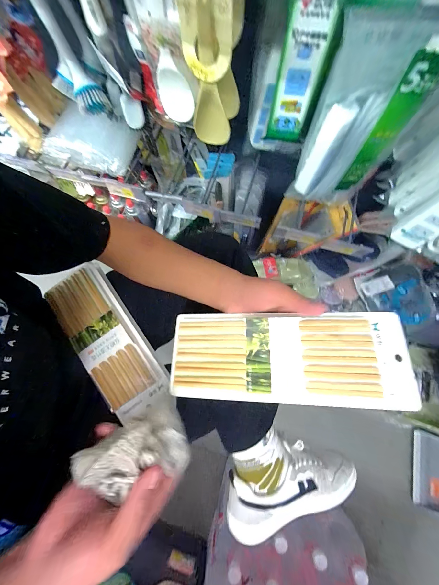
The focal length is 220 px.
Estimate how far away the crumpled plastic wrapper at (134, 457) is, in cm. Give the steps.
Edges: (76, 485), (182, 422)
True size: about 12.4 cm
Size in the image = sqrt((182 - 76)^2 + (485 - 422)^2) = 123 px
Distance from the camera = focal length * true size / size in the image = 220 * 12.4 / 123 = 22.2 cm
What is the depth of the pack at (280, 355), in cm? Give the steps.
Edges: (172, 361), (411, 361)
True size: about 29.7 cm
Size in the image = 411 - 172 = 239 px
Distance from the camera = focal length * true size / size in the image = 220 * 29.7 / 239 = 27.3 cm
